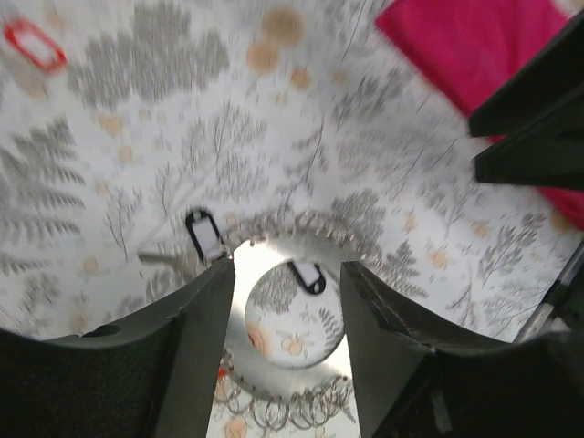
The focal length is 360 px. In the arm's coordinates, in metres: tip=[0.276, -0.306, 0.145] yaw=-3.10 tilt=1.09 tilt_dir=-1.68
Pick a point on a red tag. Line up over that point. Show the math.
Red tag: pixel (29, 40)
Where the gripper would land: (238, 280)
Error right in the image ≈ -0.167 m
Error up in the image ≈ 0.181 m
Image right, in the arm's axes = (cos(yaw), sin(yaw)) = (cos(-3.10), sin(-3.10)) = (-0.999, -0.042)
Image up, in the arm's axes = (-sin(yaw), cos(yaw)) = (0.042, -0.999)
Move = error right × image right + error up × image up = -0.167 × (-0.999, -0.042) + 0.181 × (0.042, -0.999) = (0.174, -0.174) m
Target = tip + move = (0.276, -0.306) + (0.174, -0.174) = (0.450, -0.480) m
Length of the move = √(0.174² + (-0.174)²) = 0.246 m
Lined up before the move (within 0.02 m)? 0.246 ≥ 0.02, so no
